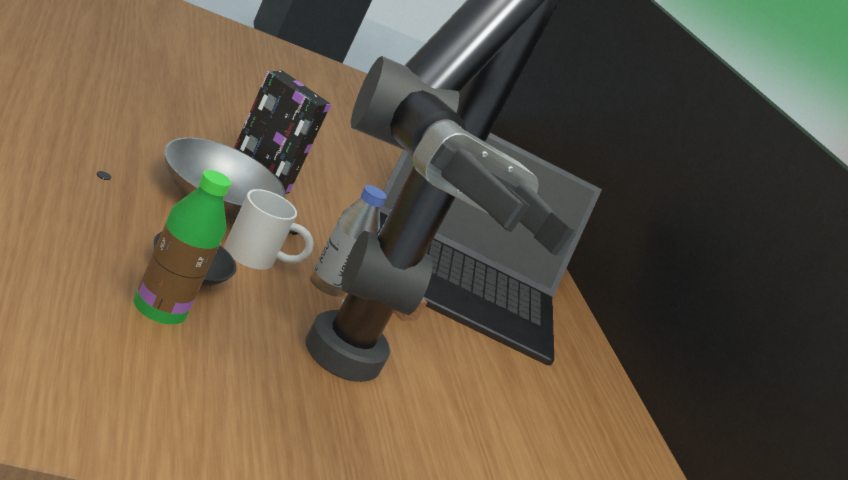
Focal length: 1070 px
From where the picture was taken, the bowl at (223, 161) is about one hundred fifty-one centimetres away.
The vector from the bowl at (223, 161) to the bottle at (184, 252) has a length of forty-one centimetres.
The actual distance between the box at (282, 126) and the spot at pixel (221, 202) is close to forty-two centimetres.
